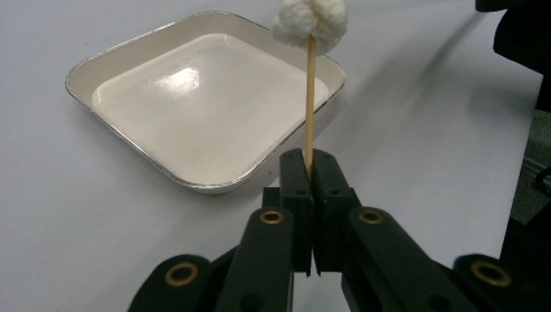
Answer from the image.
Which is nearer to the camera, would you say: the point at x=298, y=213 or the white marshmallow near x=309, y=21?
point at x=298, y=213
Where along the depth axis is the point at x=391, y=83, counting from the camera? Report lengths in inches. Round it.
9
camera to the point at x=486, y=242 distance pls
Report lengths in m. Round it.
0.15
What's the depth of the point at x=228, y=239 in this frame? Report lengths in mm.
139
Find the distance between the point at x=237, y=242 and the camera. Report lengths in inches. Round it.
5
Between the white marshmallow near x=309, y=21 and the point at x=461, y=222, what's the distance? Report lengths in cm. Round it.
14
